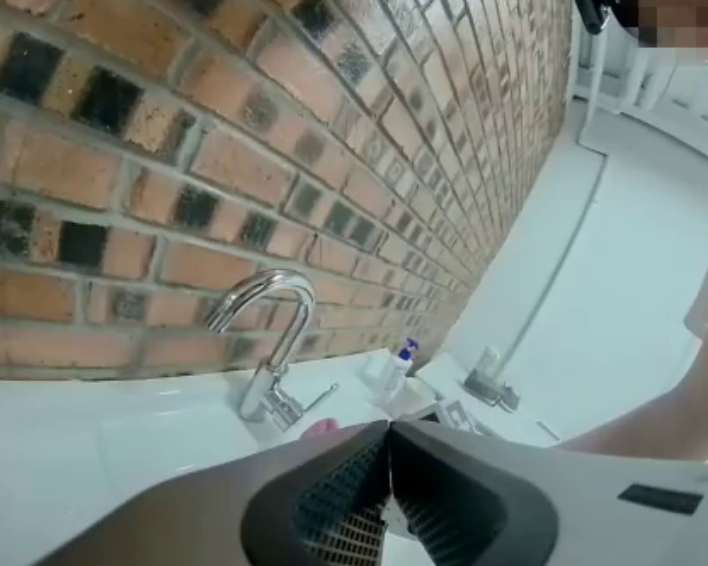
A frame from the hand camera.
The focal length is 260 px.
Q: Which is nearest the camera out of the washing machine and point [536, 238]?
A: I don't see any washing machine in this image.
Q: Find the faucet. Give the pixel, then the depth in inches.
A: [257, 395], 14 in
